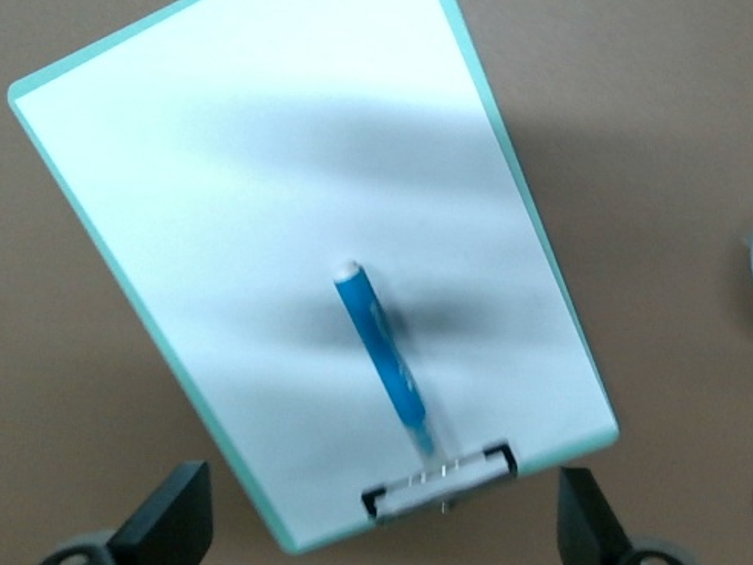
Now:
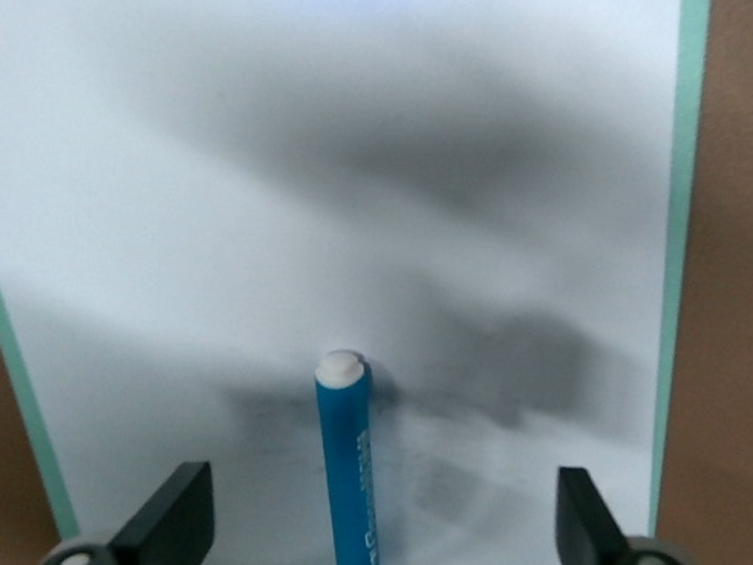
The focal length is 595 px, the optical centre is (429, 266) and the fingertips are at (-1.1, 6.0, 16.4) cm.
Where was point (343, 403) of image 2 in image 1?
[353, 290]
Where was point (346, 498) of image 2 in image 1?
[378, 349]
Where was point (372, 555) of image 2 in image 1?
[409, 382]
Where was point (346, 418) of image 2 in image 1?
[359, 300]
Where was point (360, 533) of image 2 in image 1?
[395, 370]
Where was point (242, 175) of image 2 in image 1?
[261, 182]
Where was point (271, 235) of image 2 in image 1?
[285, 211]
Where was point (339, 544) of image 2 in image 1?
[385, 383]
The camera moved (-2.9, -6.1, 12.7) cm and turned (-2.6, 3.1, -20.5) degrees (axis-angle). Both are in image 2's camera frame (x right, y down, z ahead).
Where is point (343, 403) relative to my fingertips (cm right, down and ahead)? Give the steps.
Match in image 1: (353, 290)
Lens distortion: small
Without the rotation = (353, 290) rotated by (2.6, -3.1, 20.5) degrees = (322, 230)
Parallax in y = 230 - 403 = -173 px
Pixels from centre = 230 - 266 = -36 px
Depth = (focal length · move down - pixels from centre · move ahead) / parallax = (595 · (-6.1) - (-36) · 12.7) / (-173) = (-3629.5 - (-457.2)) / (-173) = -3172.3 / (-173) = 18.3 cm
Right of the camera = (x - centre x) · depth / focal length = (343 - 429) · 18.3 / 595 = -2.6 cm
Down from the camera = (y - centre y) · depth / focal length = (403 - 266) · 18.3 / 595 = 4.2 cm
From the fingertips = (right, down, depth) - fingertips = (-2.6, 4.2, 18.3) - (-1.1, 6.0, 16.4) = (-1.5, -1.8, 1.9) cm
Between the fingers? no
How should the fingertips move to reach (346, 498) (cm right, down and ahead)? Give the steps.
Match in image 1: (378, 349)
Lens distortion: small
Without the rotation = (378, 349) rotated by (2.6, -3.1, 20.5) degrees = (325, 294)
Parallax in y = 294 - 498 = -204 px
Pixels from centre = 294 - 266 = 28 px
Depth = (focal length · move down - pixels from centre · move ahead) / parallax = (595 · (-6.1) - 28 · 12.7) / (-204) = (-3629.5 - 355.6) / (-204) = -3985.1 / (-204) = 19.5 cm
Right of the camera = (x - centre x) · depth / focal length = (346 - 429) · 19.5 / 595 = -2.7 cm
Down from the camera = (y - centre y) · depth / focal length = (498 - 266) · 19.5 / 595 = 7.6 cm
From the fingertips = (right, down, depth) - fingertips = (-2.7, 7.6, 19.5) - (-1.1, 6.0, 16.4) = (-1.6, 1.6, 3.1) cm
Between the fingers? no
